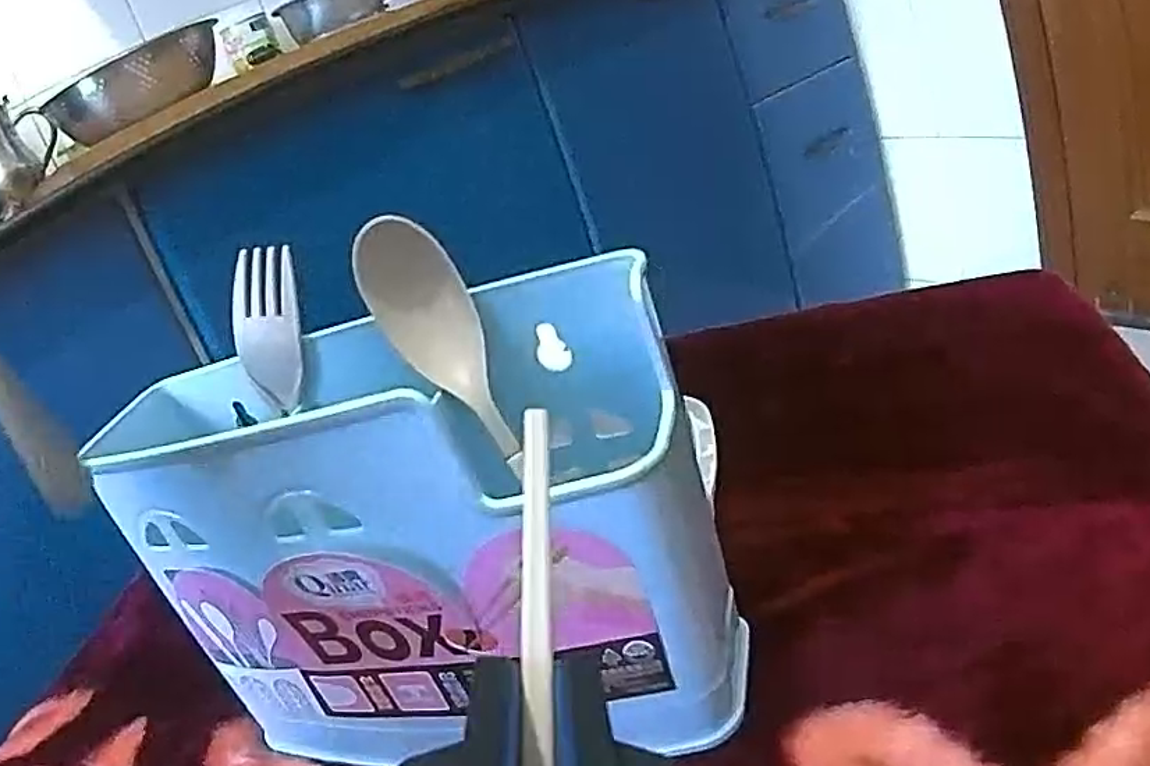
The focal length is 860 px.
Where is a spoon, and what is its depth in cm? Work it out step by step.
Location: (422, 322)
Edges: (407, 361), (479, 313)
Apparent size = √((479 - 407)² + (361 - 313)²) = 87 px
Actual size ≈ 2.6 cm
Distance from the camera = focal length · actual size / apparent size = 860 · 2.6 / 87 = 25.7 cm
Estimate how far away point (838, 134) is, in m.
1.32
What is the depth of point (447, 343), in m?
0.25
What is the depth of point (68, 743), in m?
0.36
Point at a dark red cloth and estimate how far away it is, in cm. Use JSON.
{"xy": [1014, 559], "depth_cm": 26.7}
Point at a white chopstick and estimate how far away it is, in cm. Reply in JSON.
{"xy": [536, 559], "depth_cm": 13.5}
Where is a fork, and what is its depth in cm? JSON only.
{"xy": [269, 329], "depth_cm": 27.5}
